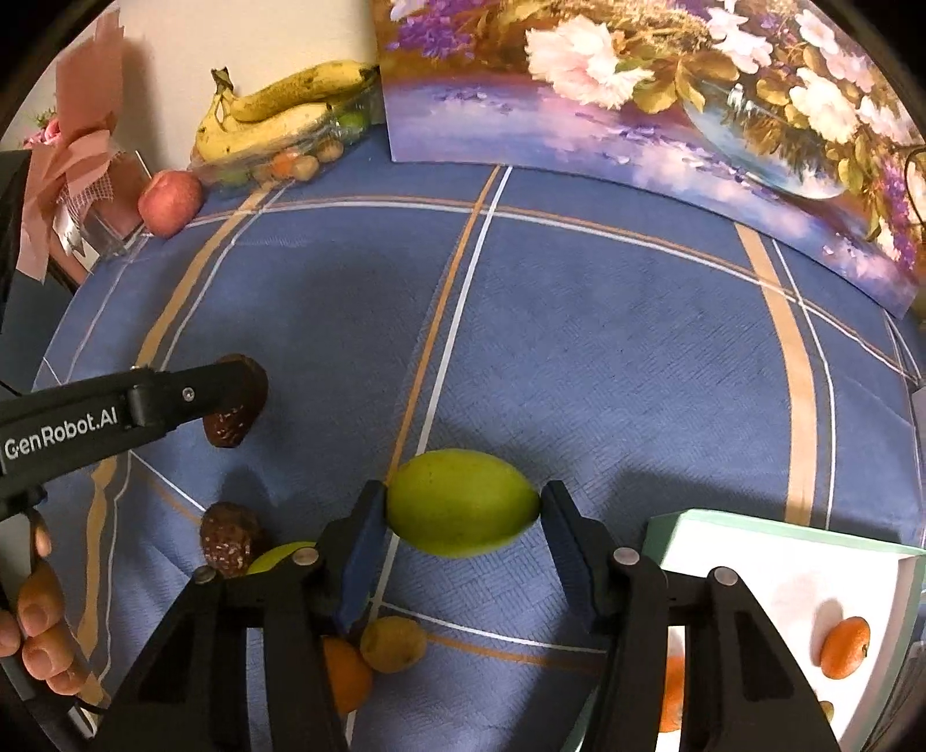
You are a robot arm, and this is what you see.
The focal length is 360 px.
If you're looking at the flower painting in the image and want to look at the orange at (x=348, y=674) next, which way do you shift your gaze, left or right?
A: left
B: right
A
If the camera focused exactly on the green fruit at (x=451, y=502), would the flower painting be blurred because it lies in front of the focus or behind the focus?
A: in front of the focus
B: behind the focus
B
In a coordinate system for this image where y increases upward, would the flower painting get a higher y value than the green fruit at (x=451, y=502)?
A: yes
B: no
A
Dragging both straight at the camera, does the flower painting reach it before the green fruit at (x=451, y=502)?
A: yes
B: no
B
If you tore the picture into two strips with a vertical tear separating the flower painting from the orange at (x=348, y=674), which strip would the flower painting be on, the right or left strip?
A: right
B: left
A
